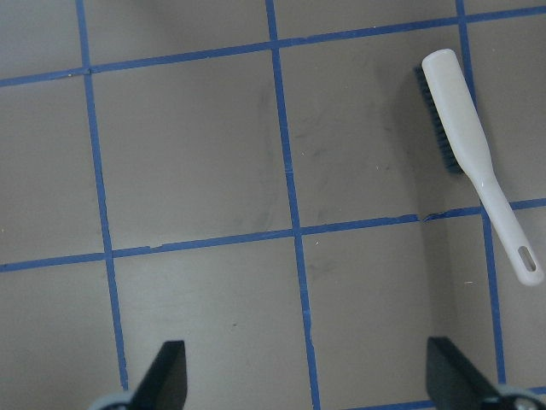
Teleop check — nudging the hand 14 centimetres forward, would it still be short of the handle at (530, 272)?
yes
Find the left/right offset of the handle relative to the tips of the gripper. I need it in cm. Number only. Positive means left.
-25.0
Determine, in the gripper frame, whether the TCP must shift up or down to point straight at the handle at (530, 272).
down
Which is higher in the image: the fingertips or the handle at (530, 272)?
the handle at (530, 272)
